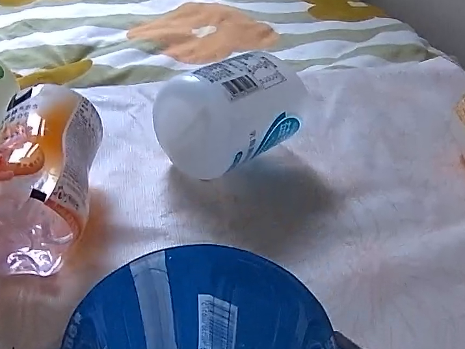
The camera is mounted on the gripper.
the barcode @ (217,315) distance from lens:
131 millimetres
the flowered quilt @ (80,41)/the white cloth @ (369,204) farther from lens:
the flowered quilt
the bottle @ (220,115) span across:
55 millimetres
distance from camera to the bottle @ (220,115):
240 millimetres
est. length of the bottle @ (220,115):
89 millimetres
